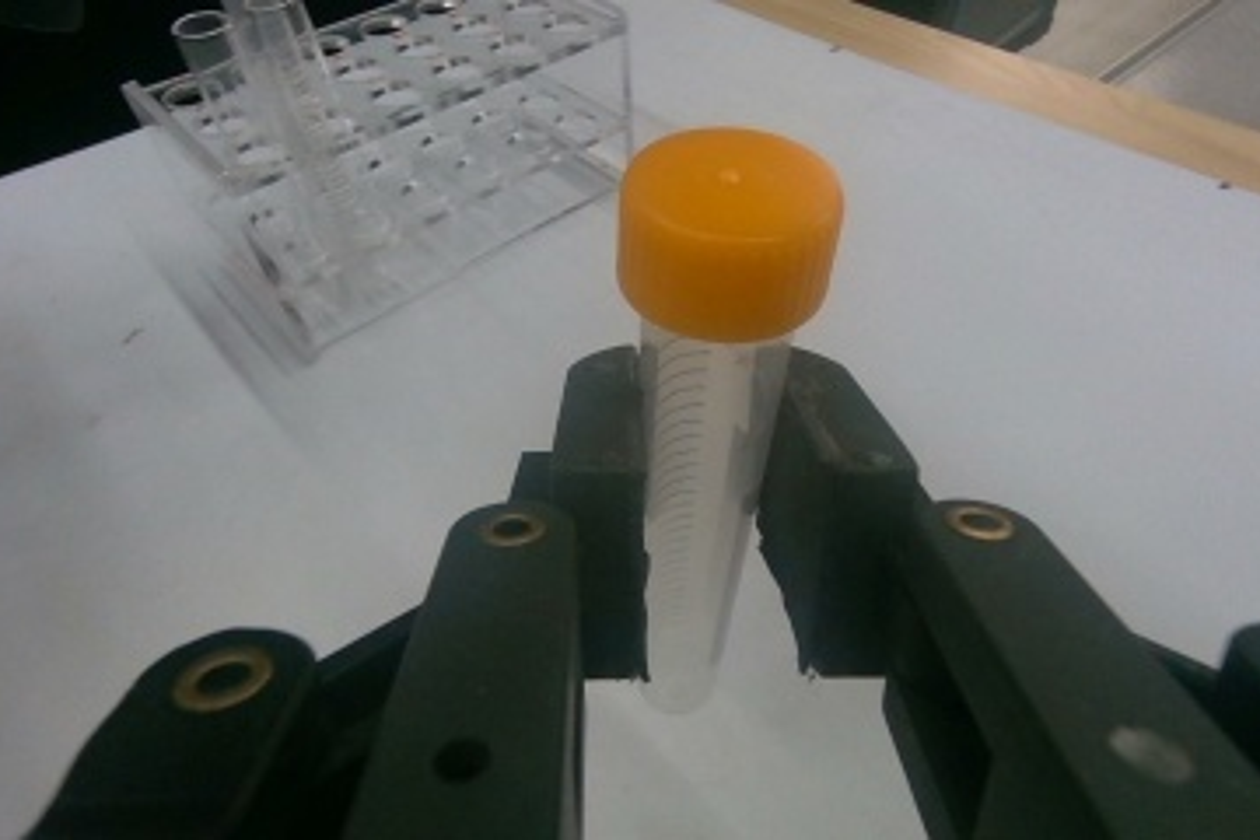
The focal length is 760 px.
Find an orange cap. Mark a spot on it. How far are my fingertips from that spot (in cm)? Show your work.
Where the fingertips would meet: pixel (707, 464), depth ≈ 11.2 cm
Orange cap: pixel (733, 197), depth ≈ 5.9 cm
Ahead = object depth - fingertip depth = 5.9 - 11.2 = -5.3 cm
Right of the fingertips ≈ -0.2 cm
Down from the fingertips ≈ -2.4 cm
Straight-line distance = sqrt(ahead^2 + right^2 + down^2) = sqrt((-5.3)^2 + (-0.2)^2 + (-2.4)^2) = 5.8 cm
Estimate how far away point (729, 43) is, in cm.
41.8
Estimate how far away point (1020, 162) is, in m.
0.33
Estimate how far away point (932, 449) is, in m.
0.23
